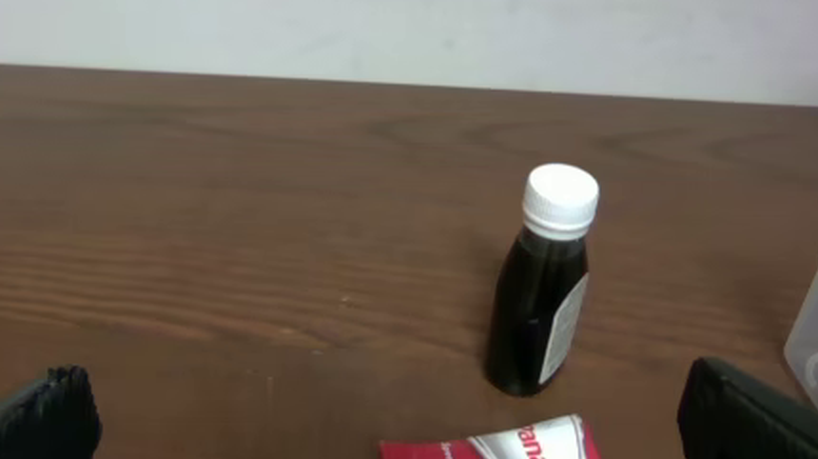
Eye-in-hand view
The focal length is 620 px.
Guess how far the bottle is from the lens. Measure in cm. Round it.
27 centimeters from the camera.

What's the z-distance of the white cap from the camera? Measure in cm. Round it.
Roughly 26 centimeters.

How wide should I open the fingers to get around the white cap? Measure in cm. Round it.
I'd say 3 centimeters.

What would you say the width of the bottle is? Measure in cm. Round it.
Something like 4 centimeters.

